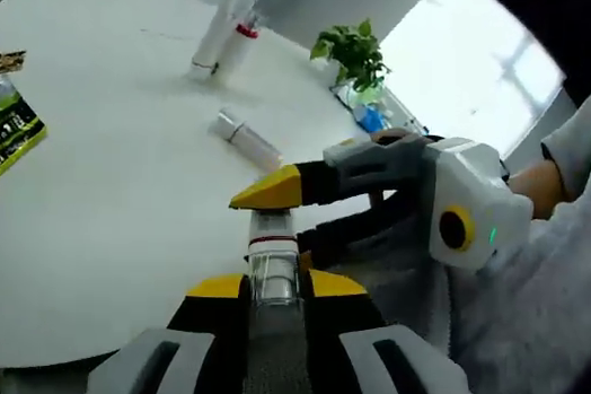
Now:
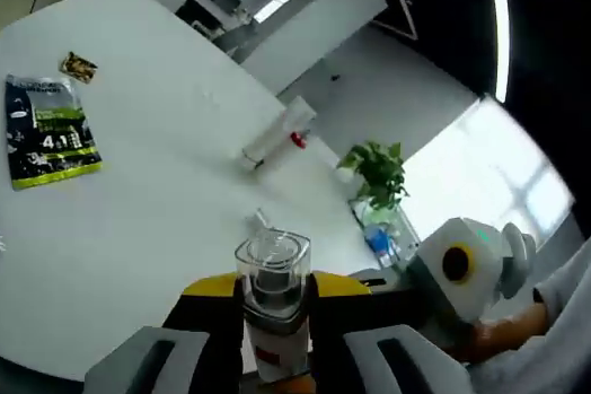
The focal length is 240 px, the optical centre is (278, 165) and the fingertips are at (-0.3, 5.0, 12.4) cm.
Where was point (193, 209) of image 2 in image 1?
[149, 133]
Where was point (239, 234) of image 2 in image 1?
[207, 141]
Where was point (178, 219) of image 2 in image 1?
[135, 148]
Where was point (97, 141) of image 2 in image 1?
[39, 112]
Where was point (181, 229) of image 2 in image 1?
[139, 157]
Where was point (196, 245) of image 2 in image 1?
[160, 167]
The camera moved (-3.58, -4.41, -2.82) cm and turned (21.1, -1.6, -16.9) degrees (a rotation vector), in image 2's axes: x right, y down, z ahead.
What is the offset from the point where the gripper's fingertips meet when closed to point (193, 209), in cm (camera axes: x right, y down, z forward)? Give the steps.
Match in image 1: (149, 133)
Lens distortion: too large to triangulate
Depth: about 30.4 cm
Right of the camera: about -11.4 cm
Down from the camera: about 5.9 cm
From the fingertips = (right, down, depth) - fingertips = (-11.4, 5.9, 30.4) - (-0.3, 5.0, 12.4) = (-11.1, 0.9, 18.0) cm
Would the fingertips close on that exact spot? no
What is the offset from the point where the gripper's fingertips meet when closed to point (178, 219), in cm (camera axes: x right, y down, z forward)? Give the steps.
Match in image 1: (135, 148)
Lens distortion: too large to triangulate
Depth: about 27.2 cm
Right of the camera: about -12.2 cm
Down from the camera: about 6.7 cm
From the fingertips = (right, down, depth) - fingertips = (-12.2, 6.7, 27.2) - (-0.3, 5.0, 12.4) = (-11.9, 1.7, 14.8) cm
Would the fingertips close on that exact spot? no
